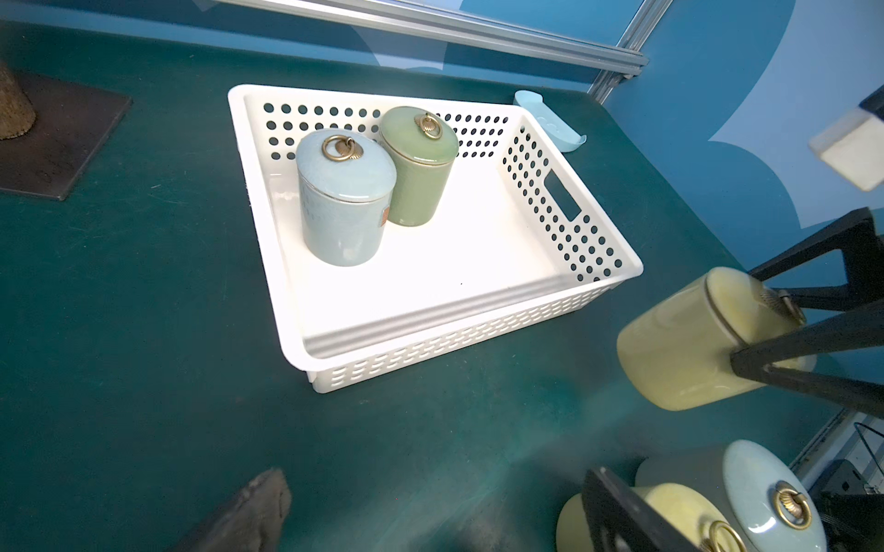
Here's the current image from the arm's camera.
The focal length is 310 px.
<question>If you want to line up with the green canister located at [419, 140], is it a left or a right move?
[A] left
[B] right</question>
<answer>A</answer>
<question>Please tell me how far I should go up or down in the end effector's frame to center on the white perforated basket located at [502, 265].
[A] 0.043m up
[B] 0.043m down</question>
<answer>B</answer>
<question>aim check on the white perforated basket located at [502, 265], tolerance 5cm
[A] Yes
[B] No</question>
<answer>B</answer>
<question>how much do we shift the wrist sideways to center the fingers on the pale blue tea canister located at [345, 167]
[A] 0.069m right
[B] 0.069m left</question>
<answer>B</answer>
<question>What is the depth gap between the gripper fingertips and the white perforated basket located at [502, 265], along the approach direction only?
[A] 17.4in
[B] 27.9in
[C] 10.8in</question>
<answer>C</answer>
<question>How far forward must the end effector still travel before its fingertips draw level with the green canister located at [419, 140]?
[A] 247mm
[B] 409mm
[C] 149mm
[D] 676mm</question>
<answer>A</answer>
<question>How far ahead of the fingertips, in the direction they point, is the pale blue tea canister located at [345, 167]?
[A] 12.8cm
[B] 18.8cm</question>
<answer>B</answer>
